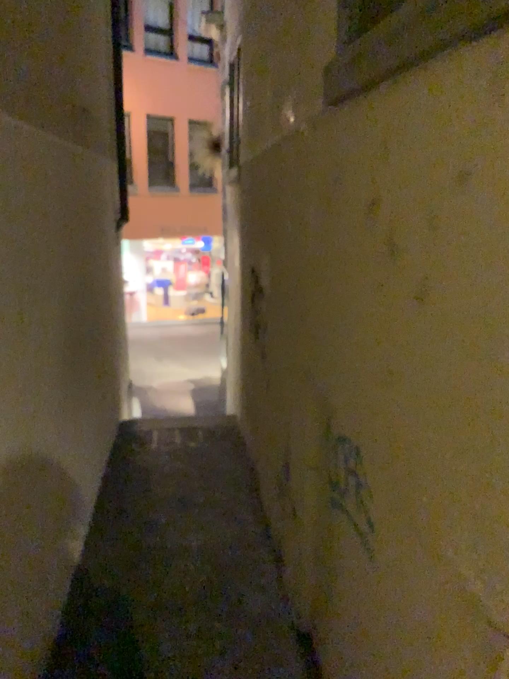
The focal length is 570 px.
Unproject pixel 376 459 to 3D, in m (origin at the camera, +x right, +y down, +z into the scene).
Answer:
(0.38, 0.39, 1.77)

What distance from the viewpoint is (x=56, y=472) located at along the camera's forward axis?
317 cm

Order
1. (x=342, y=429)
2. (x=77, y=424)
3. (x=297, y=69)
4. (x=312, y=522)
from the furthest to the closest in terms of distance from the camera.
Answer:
(x=77, y=424), (x=312, y=522), (x=297, y=69), (x=342, y=429)

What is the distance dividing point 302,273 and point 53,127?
1774mm

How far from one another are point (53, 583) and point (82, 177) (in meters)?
2.75

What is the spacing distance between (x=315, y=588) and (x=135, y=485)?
2.36 meters

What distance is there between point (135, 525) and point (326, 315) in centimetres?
260

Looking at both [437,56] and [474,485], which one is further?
[437,56]

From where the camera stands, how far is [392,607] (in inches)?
70.4

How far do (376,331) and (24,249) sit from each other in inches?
68.8

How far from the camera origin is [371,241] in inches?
68.4

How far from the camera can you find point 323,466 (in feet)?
8.22

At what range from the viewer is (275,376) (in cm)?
344

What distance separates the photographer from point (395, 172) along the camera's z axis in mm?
1530

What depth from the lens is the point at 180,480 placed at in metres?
4.88

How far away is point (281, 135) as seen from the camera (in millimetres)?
3068

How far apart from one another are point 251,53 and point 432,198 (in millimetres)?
3060

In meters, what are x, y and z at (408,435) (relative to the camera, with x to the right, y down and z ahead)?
(0.40, 0.27, 1.49)

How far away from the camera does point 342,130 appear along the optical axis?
1956mm

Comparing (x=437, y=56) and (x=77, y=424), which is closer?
(x=437, y=56)

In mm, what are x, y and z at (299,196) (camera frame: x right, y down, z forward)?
(212, -625, 2633)

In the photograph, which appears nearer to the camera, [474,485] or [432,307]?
[474,485]

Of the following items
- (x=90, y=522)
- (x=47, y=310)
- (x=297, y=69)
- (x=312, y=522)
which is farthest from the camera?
(x=90, y=522)
